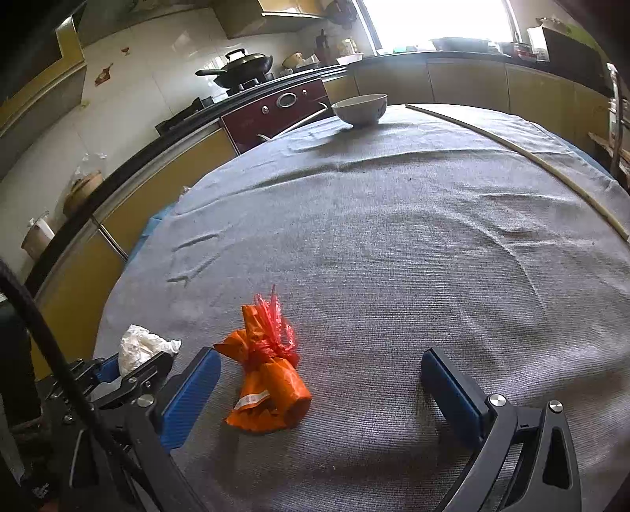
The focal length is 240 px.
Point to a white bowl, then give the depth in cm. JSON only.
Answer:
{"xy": [360, 110], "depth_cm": 36.3}

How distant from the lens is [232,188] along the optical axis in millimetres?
387

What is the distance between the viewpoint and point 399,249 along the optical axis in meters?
0.170

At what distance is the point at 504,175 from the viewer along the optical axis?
0.185 meters

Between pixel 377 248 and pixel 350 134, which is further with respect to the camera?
pixel 350 134

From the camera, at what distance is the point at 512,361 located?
9.0 cm

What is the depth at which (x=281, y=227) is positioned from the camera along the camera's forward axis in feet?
0.791

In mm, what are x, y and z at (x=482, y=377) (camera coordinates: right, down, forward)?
(81, 50, 93)

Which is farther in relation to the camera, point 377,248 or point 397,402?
point 377,248

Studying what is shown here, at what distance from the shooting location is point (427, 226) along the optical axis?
0.572ft

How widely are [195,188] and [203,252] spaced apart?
1.051 ft

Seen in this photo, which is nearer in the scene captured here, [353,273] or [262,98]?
[353,273]

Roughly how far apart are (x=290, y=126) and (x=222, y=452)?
89.6 centimetres

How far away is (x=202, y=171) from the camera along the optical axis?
0.533 meters

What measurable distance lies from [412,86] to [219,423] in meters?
1.451

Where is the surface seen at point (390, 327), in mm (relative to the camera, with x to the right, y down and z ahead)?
(41, 28, 133)

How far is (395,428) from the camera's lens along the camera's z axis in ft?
0.308

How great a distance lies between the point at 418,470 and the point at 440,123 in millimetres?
470
